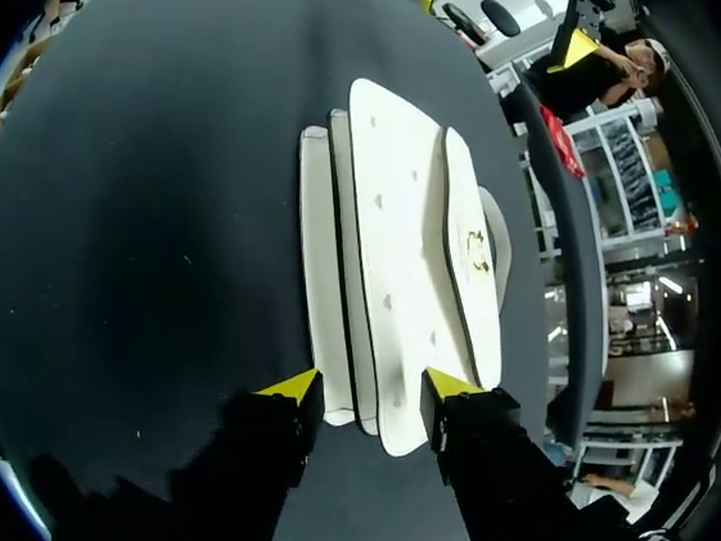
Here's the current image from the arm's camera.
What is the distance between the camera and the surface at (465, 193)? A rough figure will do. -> 16 centimeters
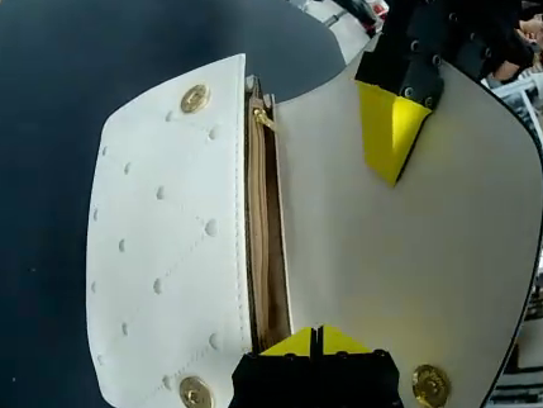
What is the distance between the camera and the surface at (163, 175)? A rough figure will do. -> 13 centimeters
